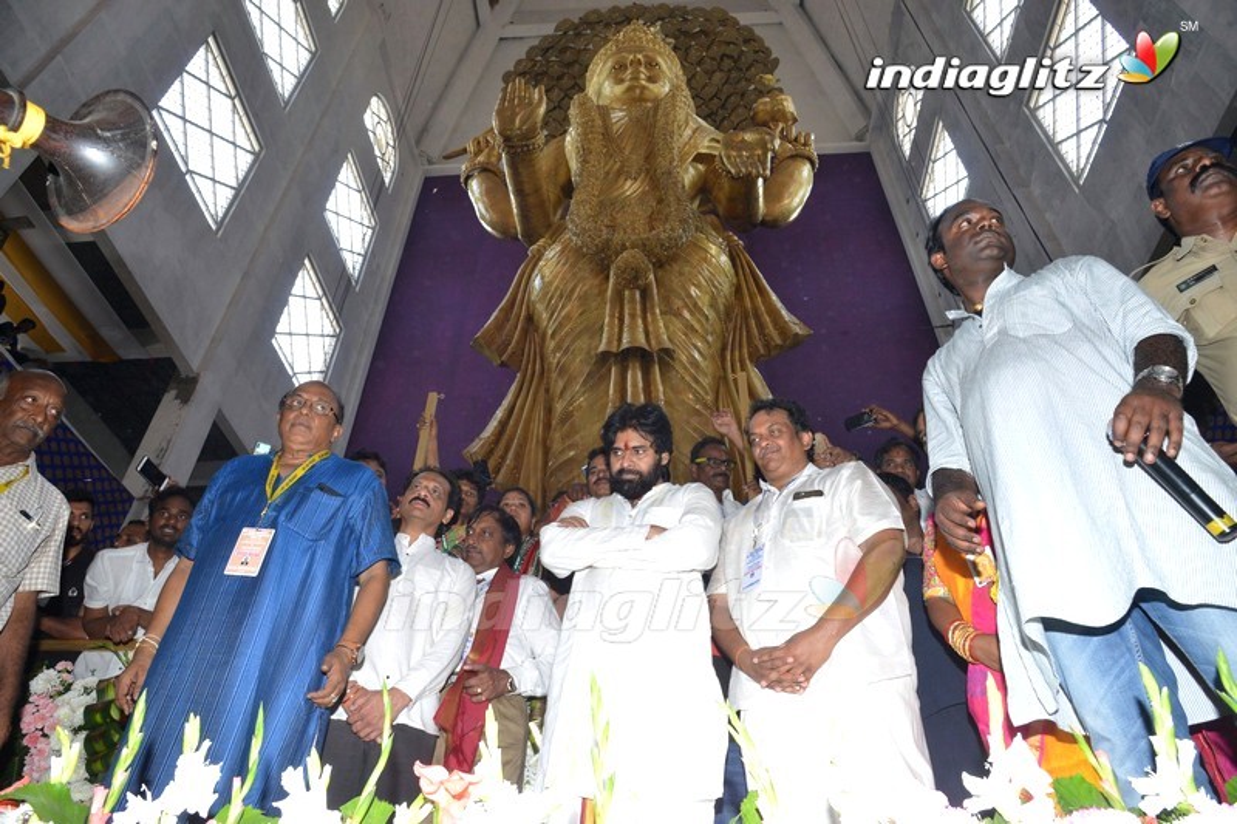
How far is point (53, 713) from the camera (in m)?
2.56
